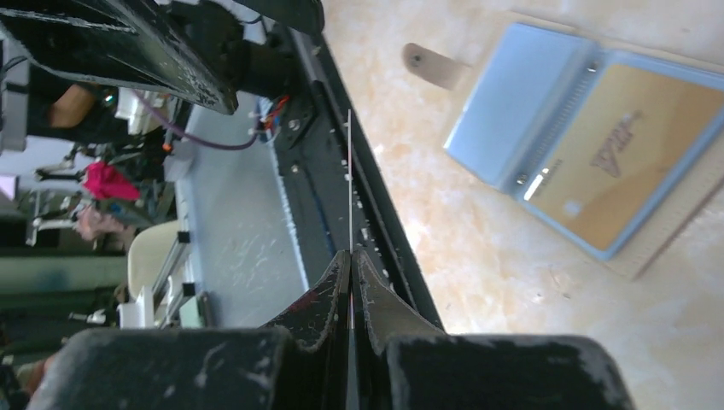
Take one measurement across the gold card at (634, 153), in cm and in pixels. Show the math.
Real span ≈ 5.3 cm
Edge pixels: (578, 114), (666, 175)
Apparent span = √((666 − 578)² + (175 − 114)²) = 107 px
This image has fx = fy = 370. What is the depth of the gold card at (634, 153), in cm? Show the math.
Distance = focal length × real span / apparent span = 370 × 5.3 / 107 = 18.3 cm
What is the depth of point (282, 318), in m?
0.082
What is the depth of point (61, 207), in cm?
294.6
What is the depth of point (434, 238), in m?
0.288
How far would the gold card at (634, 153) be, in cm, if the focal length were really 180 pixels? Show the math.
Distance = focal length × real span / apparent span = 180 × 5.3 / 107 = 8.9 cm
